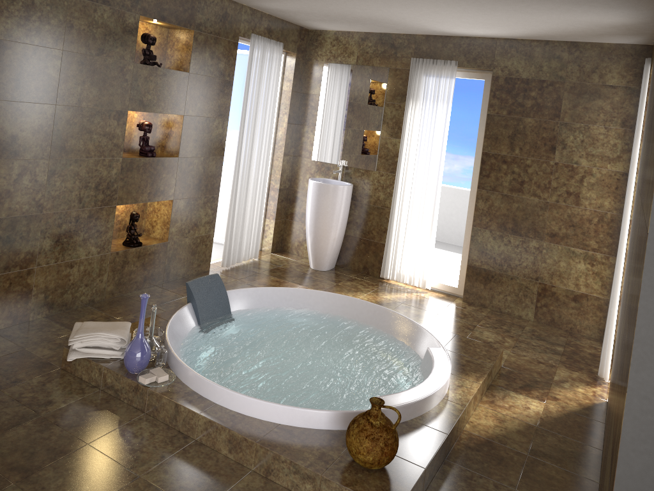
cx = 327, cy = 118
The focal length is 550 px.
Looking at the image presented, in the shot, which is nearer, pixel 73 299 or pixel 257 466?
pixel 257 466

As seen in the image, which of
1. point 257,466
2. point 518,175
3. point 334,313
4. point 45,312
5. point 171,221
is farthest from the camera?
point 518,175

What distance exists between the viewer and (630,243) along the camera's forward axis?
3.14 meters

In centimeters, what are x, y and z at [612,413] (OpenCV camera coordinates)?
(106, 109, 204)

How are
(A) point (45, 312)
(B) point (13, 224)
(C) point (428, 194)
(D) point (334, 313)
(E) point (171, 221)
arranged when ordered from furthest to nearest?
1. (C) point (428, 194)
2. (E) point (171, 221)
3. (D) point (334, 313)
4. (A) point (45, 312)
5. (B) point (13, 224)

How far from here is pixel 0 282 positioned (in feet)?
11.2

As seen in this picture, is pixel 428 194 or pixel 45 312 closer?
pixel 45 312

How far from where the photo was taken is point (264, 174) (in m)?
5.66

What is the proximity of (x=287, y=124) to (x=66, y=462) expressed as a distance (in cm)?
399

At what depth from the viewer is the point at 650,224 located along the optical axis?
122 centimetres

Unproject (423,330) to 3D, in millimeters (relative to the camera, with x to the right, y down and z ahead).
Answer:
(662, 1463, 3804)

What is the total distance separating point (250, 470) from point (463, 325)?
2.61 metres

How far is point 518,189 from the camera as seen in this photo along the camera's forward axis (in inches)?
197

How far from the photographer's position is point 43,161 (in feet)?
11.7

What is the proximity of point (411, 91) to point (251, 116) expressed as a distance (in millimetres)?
1614

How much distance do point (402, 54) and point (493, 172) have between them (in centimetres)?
147

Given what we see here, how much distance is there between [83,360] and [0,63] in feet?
5.78

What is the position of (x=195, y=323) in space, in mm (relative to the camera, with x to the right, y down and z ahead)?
(-873, 1364, 3671)

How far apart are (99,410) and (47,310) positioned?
1.25 m

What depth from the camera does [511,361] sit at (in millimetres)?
3959

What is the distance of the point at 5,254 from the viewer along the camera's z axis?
3.42m

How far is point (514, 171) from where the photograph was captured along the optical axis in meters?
5.04

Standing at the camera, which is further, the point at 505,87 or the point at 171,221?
the point at 505,87
